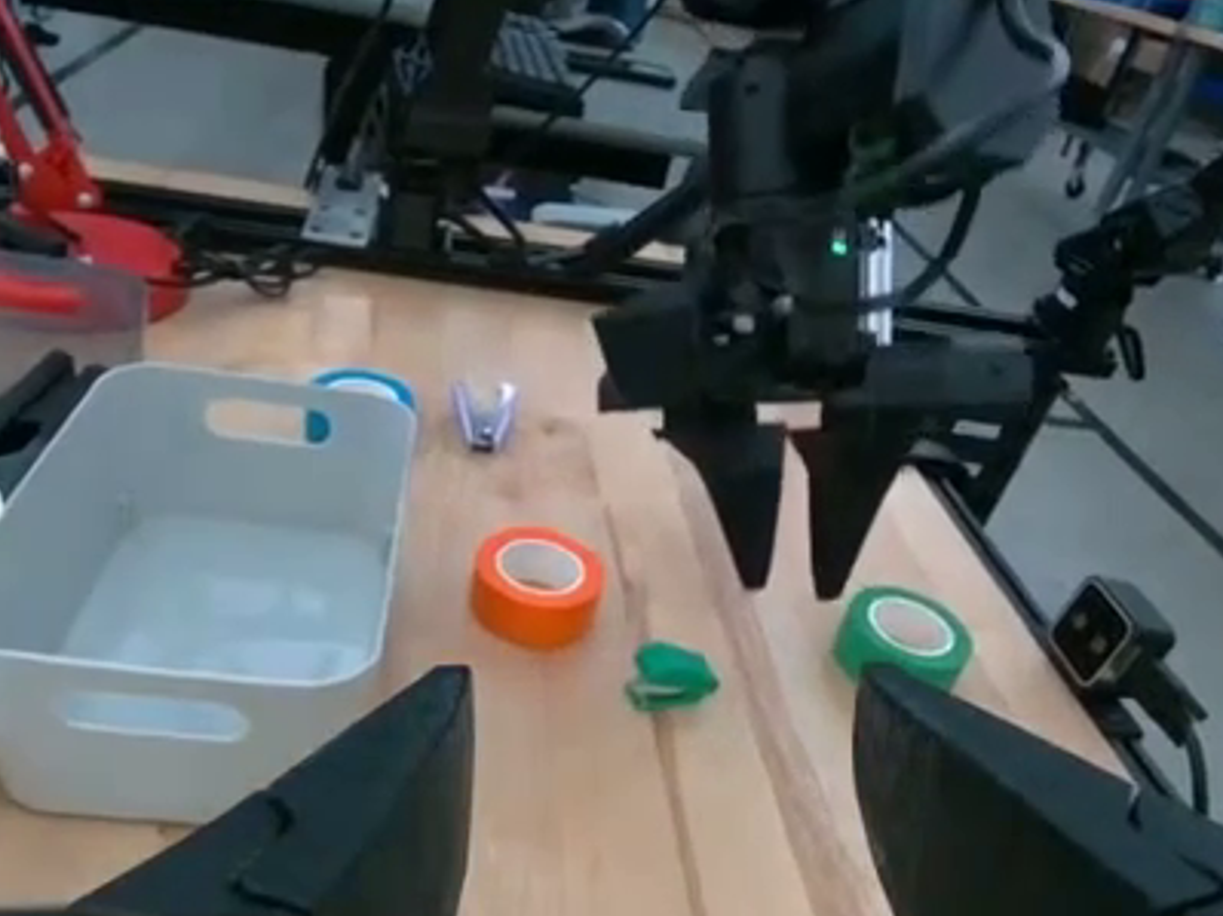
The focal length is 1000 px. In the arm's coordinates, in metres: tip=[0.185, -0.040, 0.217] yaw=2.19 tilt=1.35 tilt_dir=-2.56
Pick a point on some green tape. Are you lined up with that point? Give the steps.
Green tape: at (902, 632)
Spot straight below the gripper: below the picture
Gap right in the picture ≈ 0.193 m
Gap up in the picture ≈ 0.295 m
Picture right, in the arm's axes = (cos(yaw), sin(yaw)) = (cos(2.19), sin(2.19)) = (-0.580, 0.814)
Picture up, in the arm's axes = (-sin(yaw), cos(yaw)) = (-0.814, -0.580)
Move = gap right × picture right + gap up × picture up = 0.193 × (-0.580, 0.814) + 0.295 × (-0.814, -0.580) = (-0.352, -0.014) m
Target = tip + move = (0.185, -0.040) + (-0.352, -0.014) = (-0.167, -0.054) m
Distance to move = √((-0.352)² + (-0.014)²) = 0.352 m
Lined up (within 0.02 m)? 0.352 ≥ 0.02, so no
